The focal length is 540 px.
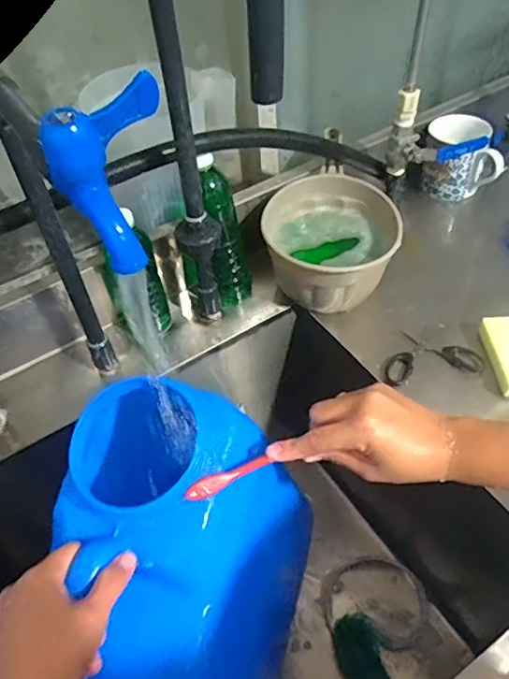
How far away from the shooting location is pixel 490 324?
653mm

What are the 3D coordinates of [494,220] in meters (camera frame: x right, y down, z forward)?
(0.405, -0.202, 0.913)

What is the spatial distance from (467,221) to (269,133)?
17.41 inches

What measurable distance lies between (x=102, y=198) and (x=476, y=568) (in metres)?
0.735

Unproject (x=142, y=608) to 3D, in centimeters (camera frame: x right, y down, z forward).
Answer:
(-8.3, 20.0, 40.2)

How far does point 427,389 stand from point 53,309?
46.0 centimetres

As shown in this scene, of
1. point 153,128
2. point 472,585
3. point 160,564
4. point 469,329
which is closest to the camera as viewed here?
point 160,564

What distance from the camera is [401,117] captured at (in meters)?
0.685

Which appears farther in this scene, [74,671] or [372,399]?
[372,399]

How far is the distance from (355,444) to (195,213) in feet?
1.035

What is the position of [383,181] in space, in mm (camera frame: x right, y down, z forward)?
(182, -223, 765)

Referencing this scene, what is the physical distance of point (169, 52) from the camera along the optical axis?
1.526ft

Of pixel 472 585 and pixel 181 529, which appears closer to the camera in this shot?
pixel 181 529

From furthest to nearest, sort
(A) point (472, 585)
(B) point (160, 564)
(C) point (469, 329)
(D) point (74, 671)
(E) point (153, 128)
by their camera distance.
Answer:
1. (A) point (472, 585)
2. (C) point (469, 329)
3. (E) point (153, 128)
4. (B) point (160, 564)
5. (D) point (74, 671)

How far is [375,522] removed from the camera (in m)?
0.852

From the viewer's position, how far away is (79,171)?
0.284 meters

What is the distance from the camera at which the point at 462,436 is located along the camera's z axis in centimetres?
41.7

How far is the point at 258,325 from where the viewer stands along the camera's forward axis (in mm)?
726

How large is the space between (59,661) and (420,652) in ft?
2.023

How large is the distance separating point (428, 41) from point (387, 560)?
822 millimetres

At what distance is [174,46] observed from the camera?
18.16 inches

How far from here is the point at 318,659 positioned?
2.556ft

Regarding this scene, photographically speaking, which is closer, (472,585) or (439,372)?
(439,372)
